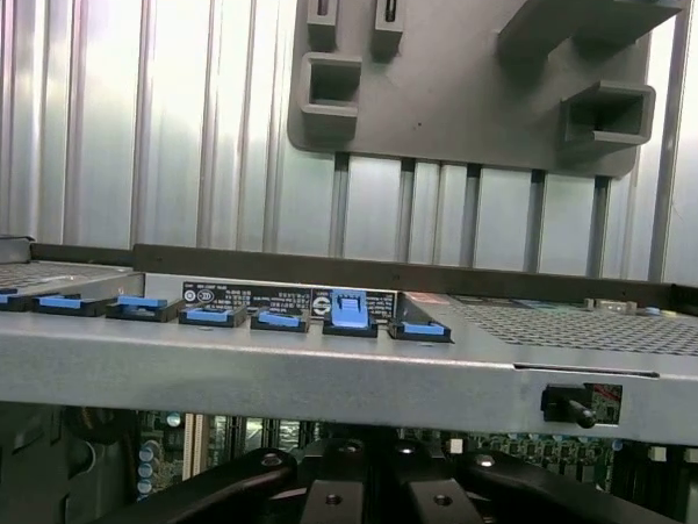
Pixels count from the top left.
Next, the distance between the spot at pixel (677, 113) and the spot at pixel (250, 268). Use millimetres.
About 276 mm

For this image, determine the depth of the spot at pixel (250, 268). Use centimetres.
About 26.0 cm

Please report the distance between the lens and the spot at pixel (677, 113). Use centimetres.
About 28.1 cm

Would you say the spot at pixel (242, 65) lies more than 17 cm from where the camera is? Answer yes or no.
Yes

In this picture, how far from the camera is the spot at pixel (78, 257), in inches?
About 10.5 in

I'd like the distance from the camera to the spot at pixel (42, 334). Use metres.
About 0.104 m

